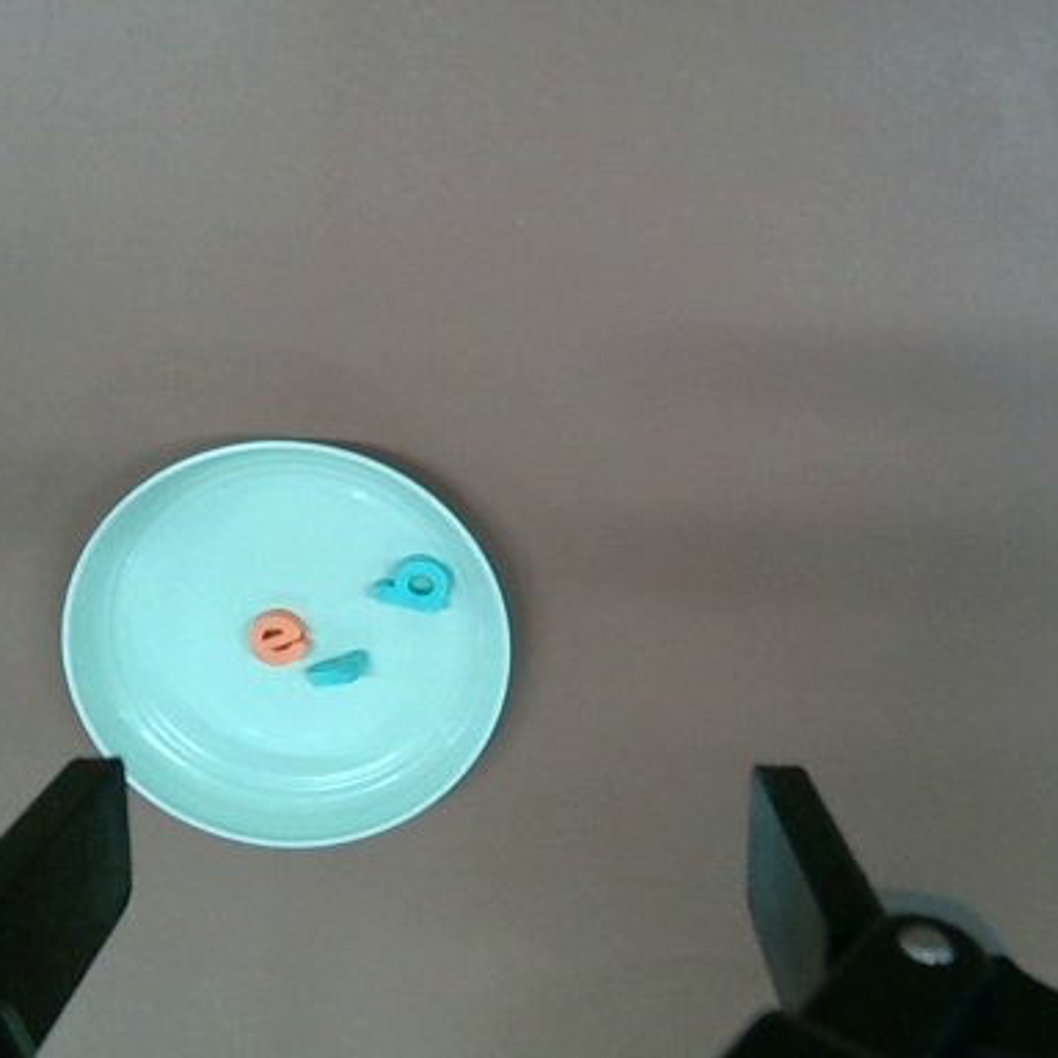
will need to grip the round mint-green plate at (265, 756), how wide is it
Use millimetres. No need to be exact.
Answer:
Around 197mm
